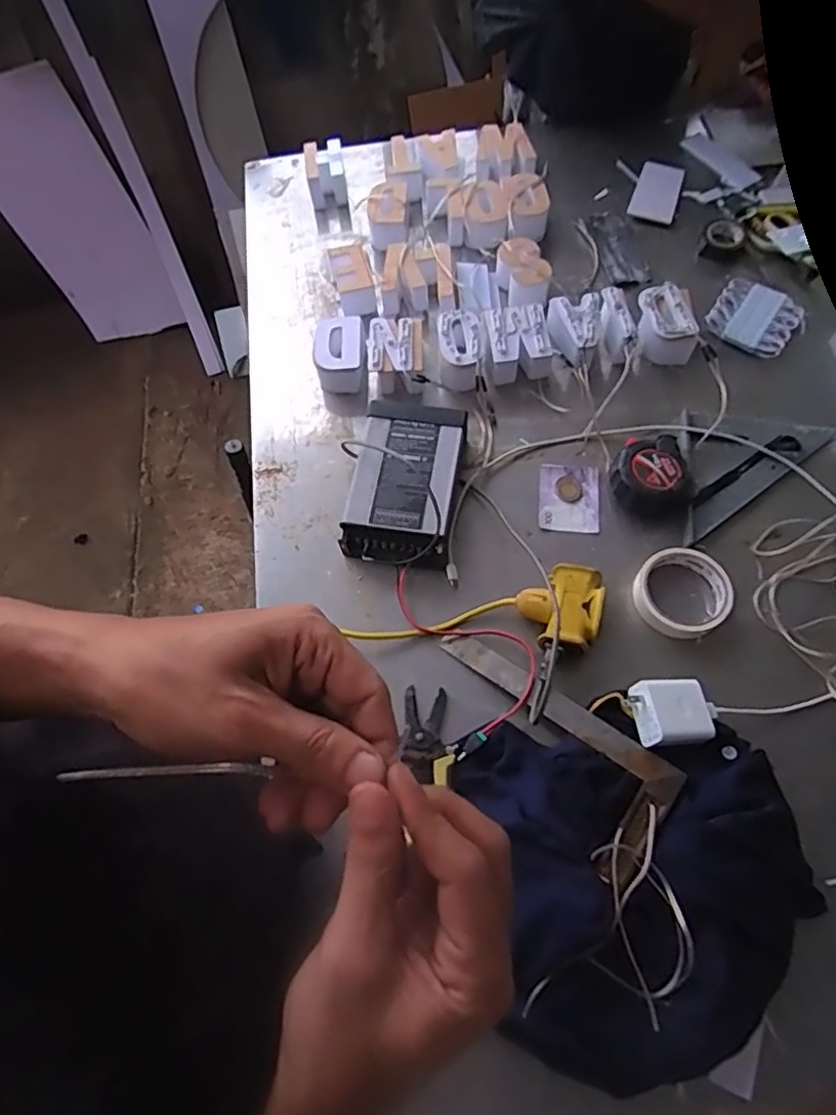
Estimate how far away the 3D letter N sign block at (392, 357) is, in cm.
75.9
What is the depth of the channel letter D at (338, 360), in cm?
76.9
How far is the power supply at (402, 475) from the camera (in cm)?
68.0
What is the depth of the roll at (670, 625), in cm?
62.8
